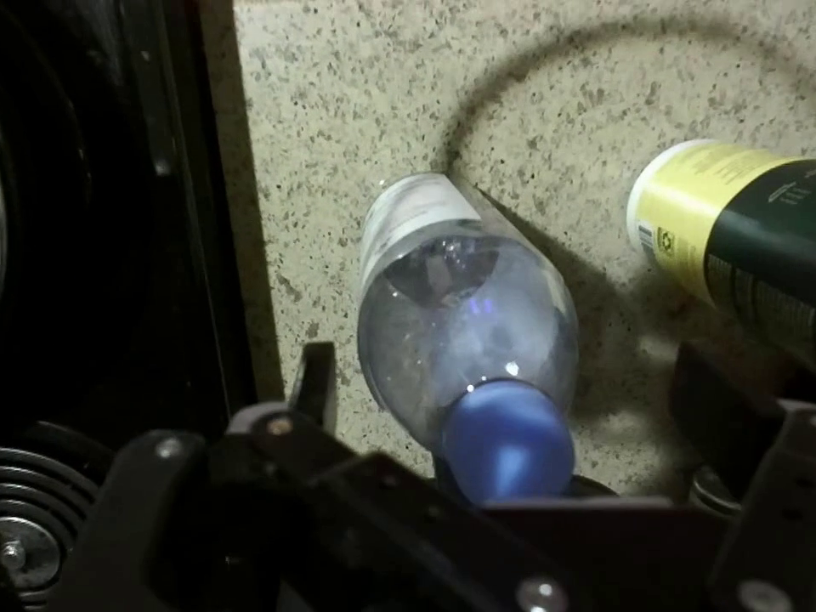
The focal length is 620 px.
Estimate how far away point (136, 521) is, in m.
0.091
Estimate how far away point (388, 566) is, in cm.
8.3
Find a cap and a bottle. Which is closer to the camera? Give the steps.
Cap: at (507, 443), depth ≈ 15.9 cm
Bottle: at (466, 304), depth ≈ 18.8 cm
Depths: 15.9 < 18.8
Closer to the camera: cap
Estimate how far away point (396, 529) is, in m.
0.083
